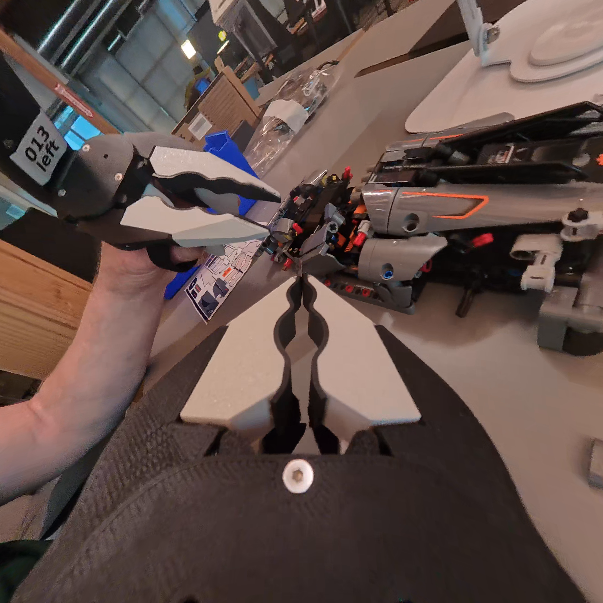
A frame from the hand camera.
As seen in the photo, which lies farther from the camera: the spot at (225,102) or the spot at (50,314)? It would be the spot at (225,102).
Camera distance of the spot at (81,31)? Around 4.274 m.
At what distance from the camera does the spot at (230,328) appear? The spot at (230,328) sits about 0.094 m away.
Which is the more faraway one, the spot at (155,214) or the spot at (584,122)? The spot at (155,214) lies farther out.
